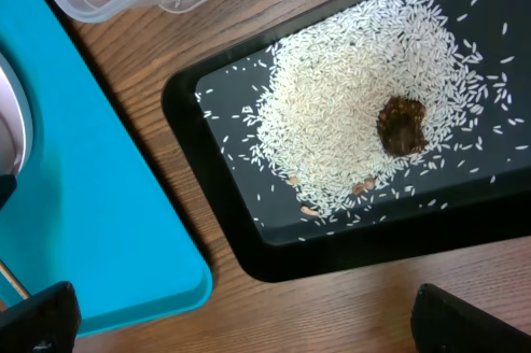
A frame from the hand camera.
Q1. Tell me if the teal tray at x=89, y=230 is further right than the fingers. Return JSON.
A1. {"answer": false}

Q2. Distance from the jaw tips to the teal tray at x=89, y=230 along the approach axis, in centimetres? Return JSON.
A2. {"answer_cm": 24.6}

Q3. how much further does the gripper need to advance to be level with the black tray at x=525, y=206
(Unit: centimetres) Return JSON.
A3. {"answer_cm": 14.9}

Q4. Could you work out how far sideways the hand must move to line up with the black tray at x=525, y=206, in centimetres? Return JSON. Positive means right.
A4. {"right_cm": 20.4}

